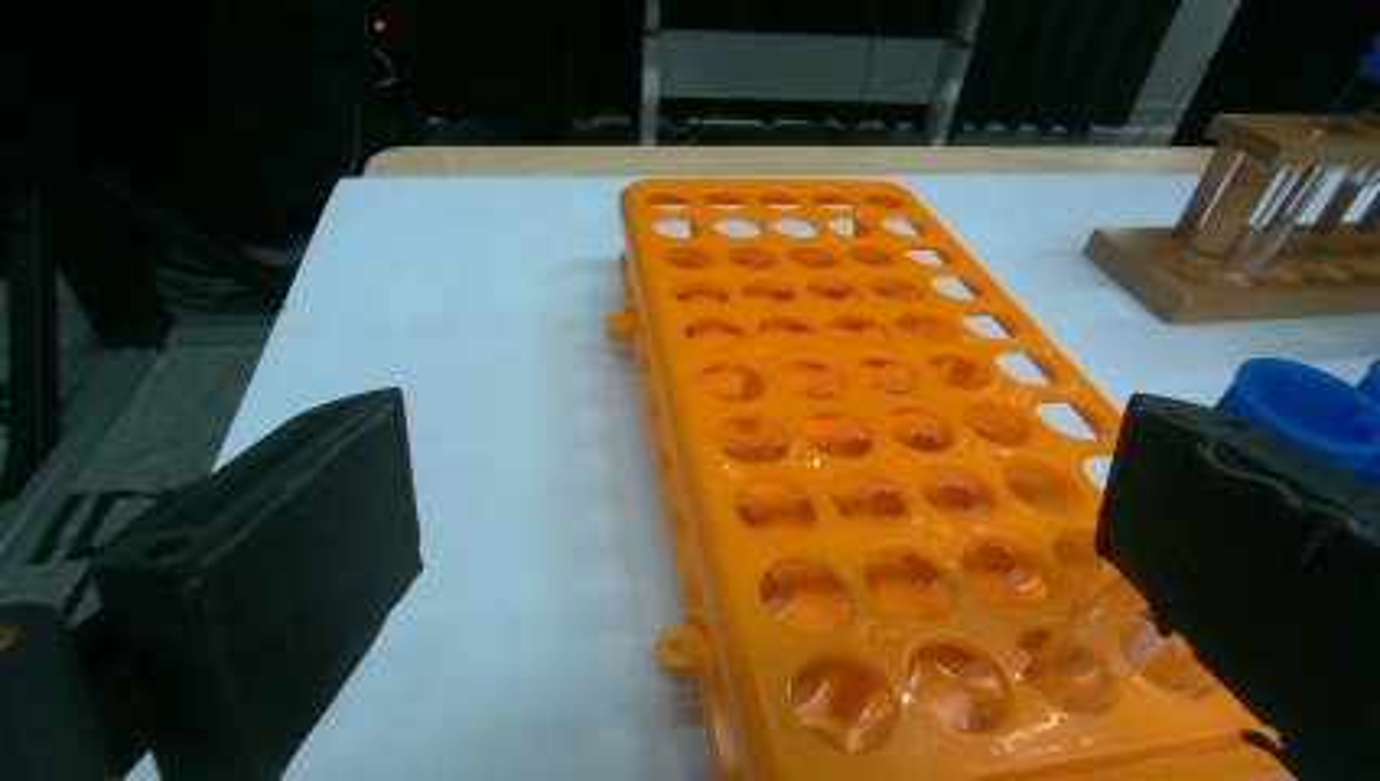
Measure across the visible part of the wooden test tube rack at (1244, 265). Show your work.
Real span ≈ 9.2 cm
Edges: (1231, 115), (1231, 317)
Span in the image = 317 - 115 = 202 px
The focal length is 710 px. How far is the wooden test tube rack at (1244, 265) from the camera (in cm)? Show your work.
Distance = focal length * real span / span in the image = 710 * 9.2 / 202 = 32.3 cm
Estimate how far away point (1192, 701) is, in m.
0.130
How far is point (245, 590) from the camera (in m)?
0.059
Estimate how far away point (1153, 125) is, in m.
2.503
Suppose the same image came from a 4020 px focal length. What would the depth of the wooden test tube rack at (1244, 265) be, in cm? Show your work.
Distance = focal length * real span / span in the image = 4020 * 9.2 / 202 = 183.1 cm
